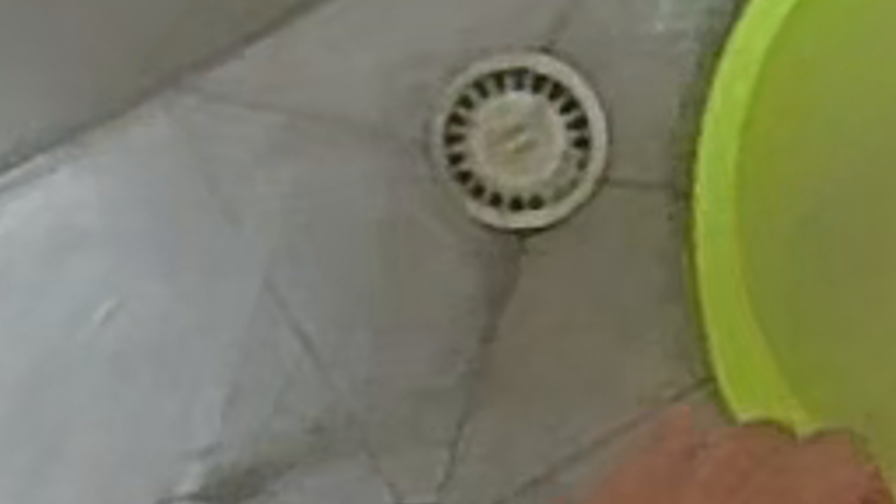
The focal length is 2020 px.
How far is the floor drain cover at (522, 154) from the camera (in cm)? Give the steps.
Edges: (522, 51), (522, 236)
Real size ≈ 11.9 cm
Apparent size = 236 - 51 = 185 px
Depth = focal length · real size / apparent size = 2020 · 11.9 / 185 = 129.9 cm
